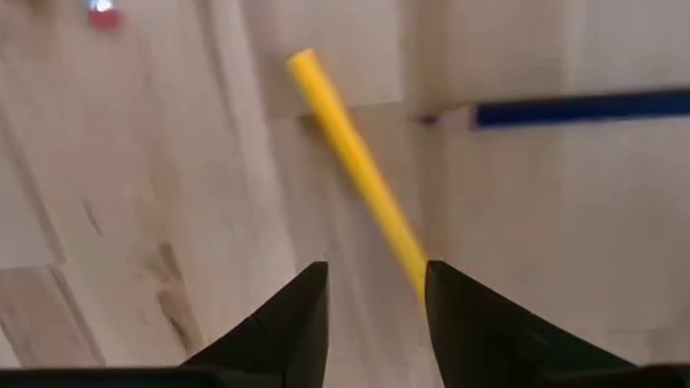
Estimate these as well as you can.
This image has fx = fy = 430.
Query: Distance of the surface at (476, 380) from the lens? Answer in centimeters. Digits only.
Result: 7.4
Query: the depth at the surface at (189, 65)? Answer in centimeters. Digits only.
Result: 13.3
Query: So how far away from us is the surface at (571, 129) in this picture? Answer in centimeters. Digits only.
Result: 12.7
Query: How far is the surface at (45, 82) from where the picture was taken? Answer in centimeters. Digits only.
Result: 13.9
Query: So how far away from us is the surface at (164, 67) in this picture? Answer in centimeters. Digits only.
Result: 13.4
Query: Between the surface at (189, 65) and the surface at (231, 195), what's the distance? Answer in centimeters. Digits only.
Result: 4.3
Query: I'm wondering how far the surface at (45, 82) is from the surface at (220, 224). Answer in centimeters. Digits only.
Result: 7.3
